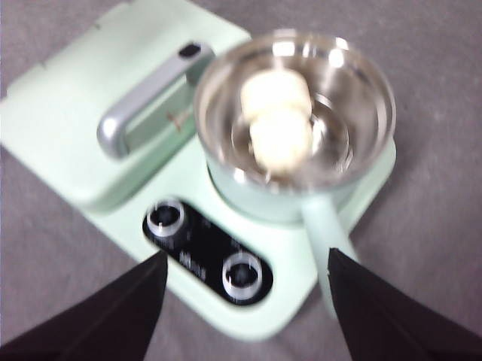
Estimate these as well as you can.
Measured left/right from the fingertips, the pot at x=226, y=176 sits 1.6 cm to the left.
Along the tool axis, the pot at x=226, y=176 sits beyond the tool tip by 13.6 cm.
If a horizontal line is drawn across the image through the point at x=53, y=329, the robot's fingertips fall above it.
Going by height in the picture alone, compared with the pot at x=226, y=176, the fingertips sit lower.
